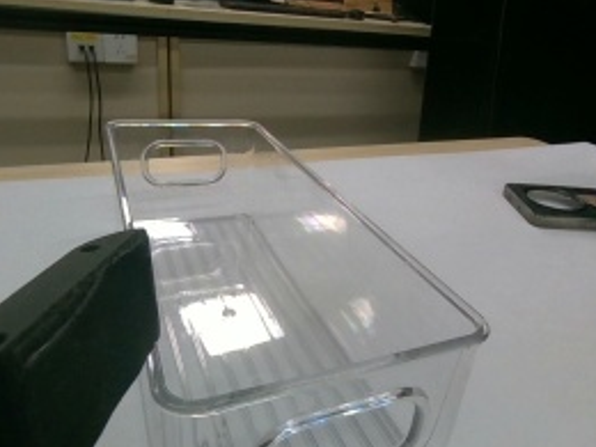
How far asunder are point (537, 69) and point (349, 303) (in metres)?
1.666

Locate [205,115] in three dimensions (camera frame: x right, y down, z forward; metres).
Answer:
(-0.291, -0.343, 1.596)

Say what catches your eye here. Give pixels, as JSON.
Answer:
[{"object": "long clear plastic tray", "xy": [276, 294]}]

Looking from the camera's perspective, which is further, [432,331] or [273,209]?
[273,209]

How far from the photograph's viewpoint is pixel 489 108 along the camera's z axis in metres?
1.591

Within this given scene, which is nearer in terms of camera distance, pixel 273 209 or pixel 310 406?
pixel 310 406

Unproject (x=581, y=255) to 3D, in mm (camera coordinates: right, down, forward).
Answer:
(216, 25, 362)

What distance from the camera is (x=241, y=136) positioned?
34.7cm

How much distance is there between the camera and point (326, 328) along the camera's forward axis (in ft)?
0.851

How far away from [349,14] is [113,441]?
6.314 feet

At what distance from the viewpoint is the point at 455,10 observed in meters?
1.434

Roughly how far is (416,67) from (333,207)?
72.32 inches

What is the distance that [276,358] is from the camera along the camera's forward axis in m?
0.239

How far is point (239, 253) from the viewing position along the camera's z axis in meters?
0.326

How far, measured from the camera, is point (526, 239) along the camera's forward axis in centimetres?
38.0

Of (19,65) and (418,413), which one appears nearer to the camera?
(418,413)

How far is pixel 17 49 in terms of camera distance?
1.283 metres

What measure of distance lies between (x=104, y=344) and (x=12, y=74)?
1.460m
